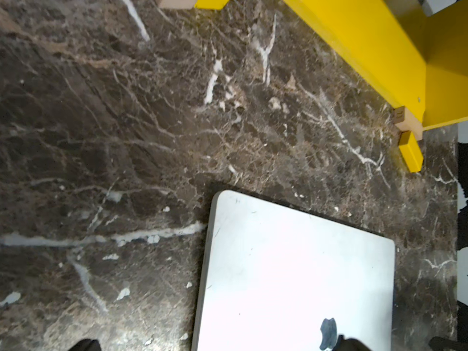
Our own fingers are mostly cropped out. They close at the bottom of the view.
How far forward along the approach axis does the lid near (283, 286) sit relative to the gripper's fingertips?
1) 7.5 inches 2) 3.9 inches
2
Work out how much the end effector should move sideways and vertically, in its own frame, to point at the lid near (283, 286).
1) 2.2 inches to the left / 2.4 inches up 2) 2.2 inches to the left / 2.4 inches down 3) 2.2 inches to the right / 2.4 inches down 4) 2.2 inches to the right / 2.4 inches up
3
